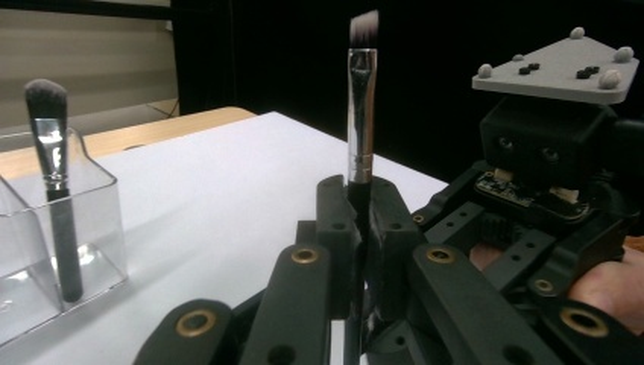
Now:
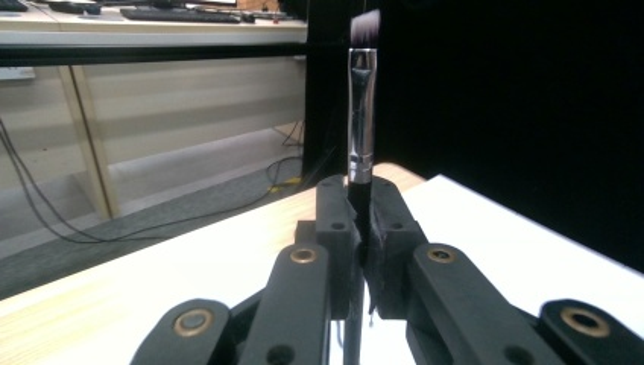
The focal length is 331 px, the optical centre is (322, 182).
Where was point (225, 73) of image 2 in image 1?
[81, 39]
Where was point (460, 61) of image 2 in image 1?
[316, 32]
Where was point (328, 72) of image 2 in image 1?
[198, 41]
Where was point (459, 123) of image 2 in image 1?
[319, 89]
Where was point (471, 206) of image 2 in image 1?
[293, 132]
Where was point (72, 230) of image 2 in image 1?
out of view
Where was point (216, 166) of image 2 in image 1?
hidden
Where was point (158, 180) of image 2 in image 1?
hidden
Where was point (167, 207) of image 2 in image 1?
hidden
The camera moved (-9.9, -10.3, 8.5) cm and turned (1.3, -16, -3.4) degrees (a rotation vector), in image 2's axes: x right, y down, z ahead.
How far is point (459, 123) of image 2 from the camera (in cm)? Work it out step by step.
In image 1: (319, 89)
Lens distortion: small
Without the rotation = (319, 89) rotated by (-1.3, 16, 3.4) degrees = (419, 96)
Shift in x = 419 − 459 = -40 px
Pixels from centre = 419 − 322 = 97 px
Depth = (focal length × move right − pixels from centre × move ahead) / shift = (331 × (-9.9) − 97 × 8.5) / (-40) = (-3276.9 − 824.5) / (-40) = -4101.4 / (-40) = 102.5 cm
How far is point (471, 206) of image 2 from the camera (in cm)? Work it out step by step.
In image 1: (293, 132)
Lens distortion: small
Without the rotation = (293, 132) rotated by (-1.3, 16, 3.4) degrees = (389, 140)
Shift in x = 389 − 471 = -82 px
Pixels from centre = 389 − 322 = 67 px
Depth = (focal length × move right − pixels from centre × move ahead) / shift = (331 × (-9.9) − 67 × 8.5) / (-82) = (-3276.9 − 569.5) / (-82) = -3846.4 / (-82) = 46.9 cm
